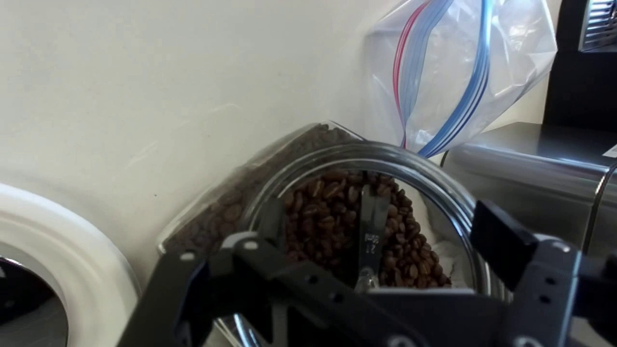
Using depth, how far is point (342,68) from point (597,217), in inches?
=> Approximately 11.1 inches
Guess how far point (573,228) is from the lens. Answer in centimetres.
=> Approximately 35.8 centimetres
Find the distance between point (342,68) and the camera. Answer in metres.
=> Approximately 0.318 metres
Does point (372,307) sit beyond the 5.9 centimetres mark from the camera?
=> Yes
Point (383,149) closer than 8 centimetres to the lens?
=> No
